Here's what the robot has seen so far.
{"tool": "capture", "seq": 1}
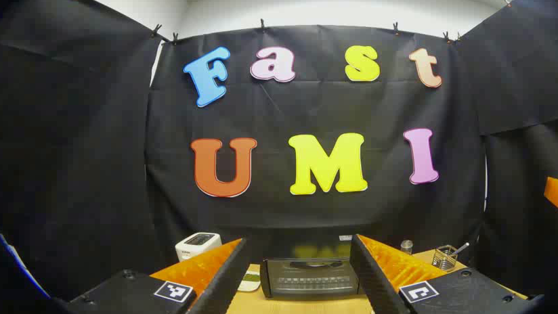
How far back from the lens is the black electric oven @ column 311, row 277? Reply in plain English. 51.3 centimeters, roughly.
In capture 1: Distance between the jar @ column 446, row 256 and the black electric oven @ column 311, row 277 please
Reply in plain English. About 43.2 centimeters.
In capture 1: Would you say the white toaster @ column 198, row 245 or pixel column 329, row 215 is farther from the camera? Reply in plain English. Probably pixel column 329, row 215.
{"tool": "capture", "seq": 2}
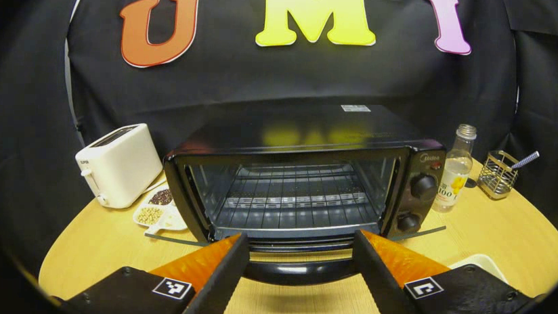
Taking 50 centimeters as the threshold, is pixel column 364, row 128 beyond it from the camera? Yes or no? no
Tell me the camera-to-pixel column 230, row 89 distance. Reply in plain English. Around 51.6 centimeters.
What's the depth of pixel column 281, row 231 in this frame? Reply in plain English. About 29.3 centimeters from the camera.
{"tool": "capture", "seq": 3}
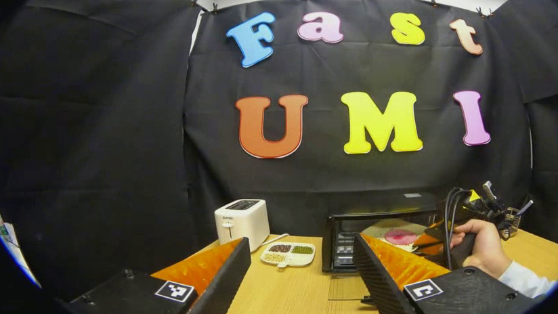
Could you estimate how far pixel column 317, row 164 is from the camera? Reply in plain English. It's roughly 81.4 centimeters from the lens.
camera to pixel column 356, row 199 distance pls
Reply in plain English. It's 76.3 centimeters away.
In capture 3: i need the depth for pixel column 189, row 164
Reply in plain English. Maybe 89.7 centimeters.
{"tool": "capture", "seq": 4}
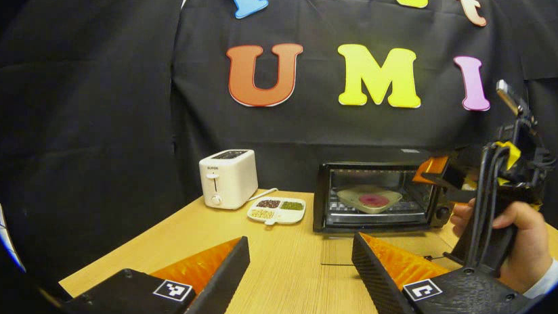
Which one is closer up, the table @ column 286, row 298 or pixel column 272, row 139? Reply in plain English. It's the table @ column 286, row 298.
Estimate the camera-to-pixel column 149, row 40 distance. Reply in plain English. 61.5 centimeters from the camera.
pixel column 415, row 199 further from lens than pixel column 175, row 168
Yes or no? no
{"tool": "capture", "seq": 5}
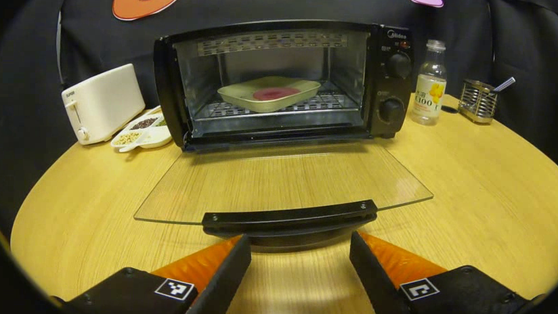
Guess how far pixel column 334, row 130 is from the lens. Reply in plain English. I'd estimate 29.3 centimeters.
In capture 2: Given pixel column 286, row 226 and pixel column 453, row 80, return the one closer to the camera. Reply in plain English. Pixel column 286, row 226 is in front.
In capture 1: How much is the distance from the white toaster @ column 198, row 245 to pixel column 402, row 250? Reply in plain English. About 66.1 centimeters.
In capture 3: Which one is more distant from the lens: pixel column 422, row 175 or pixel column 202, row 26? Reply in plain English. Pixel column 202, row 26 is further.
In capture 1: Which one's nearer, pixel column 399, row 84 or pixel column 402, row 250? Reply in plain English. It looks like pixel column 402, row 250 is nearer.
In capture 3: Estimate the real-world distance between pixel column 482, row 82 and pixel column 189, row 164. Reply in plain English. Looks like 143.1 centimeters.
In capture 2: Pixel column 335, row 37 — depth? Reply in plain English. It's 45.4 centimeters away.
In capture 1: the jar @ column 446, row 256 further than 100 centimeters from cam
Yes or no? no
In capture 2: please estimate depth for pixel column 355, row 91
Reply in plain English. Its depth is about 50.5 centimeters.
